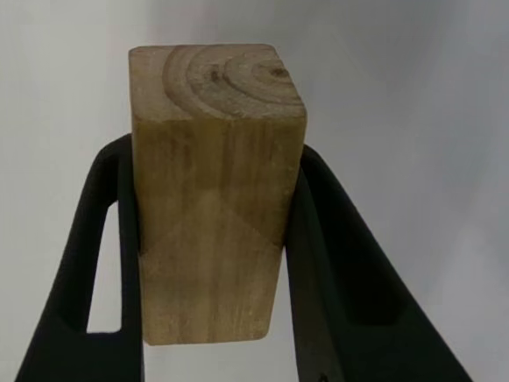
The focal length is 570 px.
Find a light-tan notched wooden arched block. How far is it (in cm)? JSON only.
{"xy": [215, 190], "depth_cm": 10.3}
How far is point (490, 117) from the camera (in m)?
0.175
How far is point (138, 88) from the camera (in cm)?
10.2
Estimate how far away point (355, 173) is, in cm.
19.0
